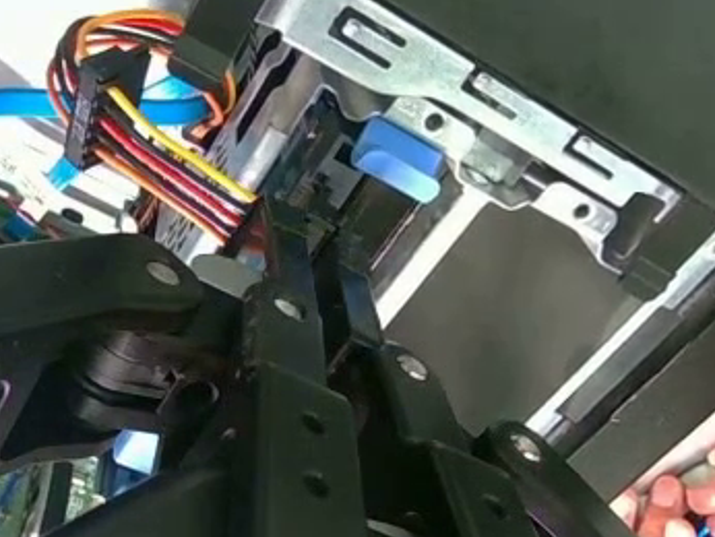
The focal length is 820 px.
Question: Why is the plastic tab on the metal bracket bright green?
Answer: The plastic tab on the metal bracket is blue, not green.

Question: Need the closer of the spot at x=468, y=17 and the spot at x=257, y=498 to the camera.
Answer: spot at x=257, y=498

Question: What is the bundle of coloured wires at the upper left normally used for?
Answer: It is normally used to carry electrical power to parts inside a machine such as a computer.

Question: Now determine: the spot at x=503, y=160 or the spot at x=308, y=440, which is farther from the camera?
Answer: spot at x=503, y=160

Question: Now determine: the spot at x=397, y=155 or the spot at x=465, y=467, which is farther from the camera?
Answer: spot at x=397, y=155

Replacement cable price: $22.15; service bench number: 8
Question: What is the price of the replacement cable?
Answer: $22.15

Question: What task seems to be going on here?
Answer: A gripper seems to be working on the cables or parts inside an open computer case.

